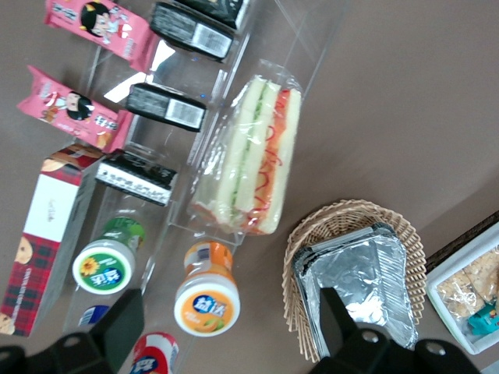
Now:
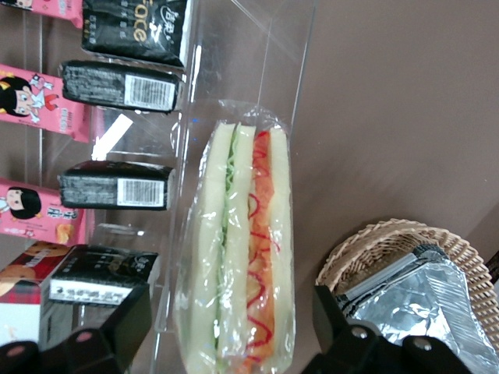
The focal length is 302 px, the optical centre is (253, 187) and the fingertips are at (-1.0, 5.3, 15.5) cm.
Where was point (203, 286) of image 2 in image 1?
[231, 168]
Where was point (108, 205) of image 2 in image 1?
[158, 117]
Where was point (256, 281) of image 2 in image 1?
[264, 177]
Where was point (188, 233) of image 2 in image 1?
[221, 141]
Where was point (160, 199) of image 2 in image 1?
[197, 123]
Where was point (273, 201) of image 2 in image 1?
[284, 134]
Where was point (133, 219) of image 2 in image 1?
[156, 147]
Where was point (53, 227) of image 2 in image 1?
[96, 132]
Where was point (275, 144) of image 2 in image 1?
[293, 100]
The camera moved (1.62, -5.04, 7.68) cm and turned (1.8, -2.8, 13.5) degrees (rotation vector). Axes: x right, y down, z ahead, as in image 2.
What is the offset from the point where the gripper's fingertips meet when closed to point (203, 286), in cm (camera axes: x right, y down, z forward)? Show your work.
Same point in image 1: (231, 168)
Lens distortion: small
Corrected for the turn = (231, 168) rotated by (-1.8, 2.8, -13.5) degrees = (243, 181)
Shift in y = 181 − 286 = -105 px
Pixels from centre = 181 − 187 = -6 px
Depth = (focal length × move down − pixels from centre × move ahead) ÷ shift = (302 × (-5.04) − (-6) × 7.68) ÷ (-105) = (-1522.08 − (-46.08)) ÷ (-105) = -1476 ÷ (-105) = 14.1 cm
Right of the camera = (x − centre x) × depth ÷ focal length = (203 − 253) × 14.1 ÷ 302 = -2.3 cm
Down from the camera = (y − centre y) × depth ÷ focal length = (286 − 187) × 14.1 ÷ 302 = 4.6 cm
Offset = (right, down, depth) − fingertips = (-2.3, 4.6, 14.1) − (-1.0, 5.3, 15.5) = (-1.3, -0.7, -1.4) cm
Would the fingertips close on that exact spot? yes
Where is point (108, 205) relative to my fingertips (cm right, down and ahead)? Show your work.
Same point in image 1: (158, 117)
Lens distortion: small
Corrected for the turn = (158, 117) rotated by (-1.8, 2.8, -13.5) degrees = (162, 150)
Shift in y = 150 − 205 = -55 px
Pixels from centre = 150 − 187 = -37 px
Depth = (focal length × move down − pixels from centre × move ahead) ÷ shift = (302 × (-5.04) − (-37) × 7.68) ÷ (-55) = (-1522.08 − (-284.16)) ÷ (-55) = -1237.92 ÷ (-55) = 22.5 cm
Right of the camera = (x − centre x) × depth ÷ focal length = (108 − 253) × 22.5 ÷ 302 = -10.8 cm
Down from the camera = (y − centre y) × depth ÷ focal length = (205 − 187) × 22.5 ÷ 302 = 1.3 cm
Offset = (right, down, depth) − fingertips = (-10.8, 1.3, 22.5) − (-1.0, 5.3, 15.5) = (-9.8, -4.0, 7.0) cm
Would the fingertips close on that exact spot? no
